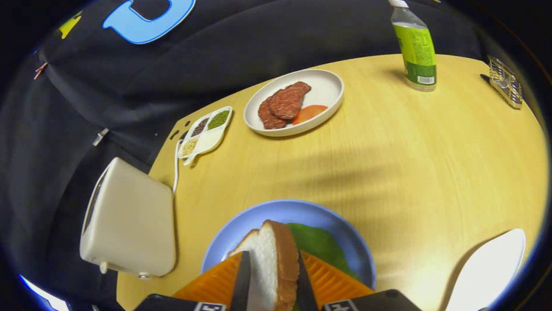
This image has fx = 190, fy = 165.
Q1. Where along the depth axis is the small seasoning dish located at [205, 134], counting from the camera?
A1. 42.7 centimetres

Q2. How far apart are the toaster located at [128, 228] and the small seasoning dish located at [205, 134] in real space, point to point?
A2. 29.1 centimetres

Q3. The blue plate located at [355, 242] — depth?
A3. 14.9 centimetres

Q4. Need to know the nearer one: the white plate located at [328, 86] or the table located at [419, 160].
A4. the table

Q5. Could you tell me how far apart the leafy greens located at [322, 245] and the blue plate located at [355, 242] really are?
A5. 3.3 centimetres

